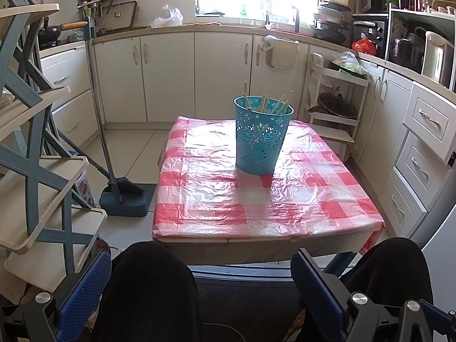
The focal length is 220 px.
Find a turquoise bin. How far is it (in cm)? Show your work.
Position in the image: (261, 141)
Edge pixels: (235, 133), (283, 142)
Span in pixels = √((283 - 235)² + (142 - 133)²) = 49 px
Actual span ≈ 11.4 cm
Depth = focal length · actual span / span in pixels = 220 · 11.4 / 49 = 51.2 cm
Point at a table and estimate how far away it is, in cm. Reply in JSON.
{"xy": [266, 206], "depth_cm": 45.0}
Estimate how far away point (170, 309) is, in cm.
21.9
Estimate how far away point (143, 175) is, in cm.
130.1
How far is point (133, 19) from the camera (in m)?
1.547
